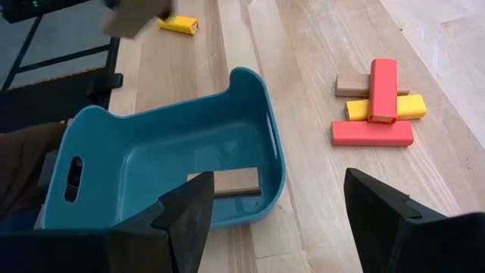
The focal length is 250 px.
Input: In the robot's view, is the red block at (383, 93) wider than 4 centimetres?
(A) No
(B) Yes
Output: (A)
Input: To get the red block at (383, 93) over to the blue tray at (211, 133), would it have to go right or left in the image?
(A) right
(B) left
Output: (B)
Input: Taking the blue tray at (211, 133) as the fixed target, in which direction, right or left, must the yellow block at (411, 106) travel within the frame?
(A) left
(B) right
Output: (A)
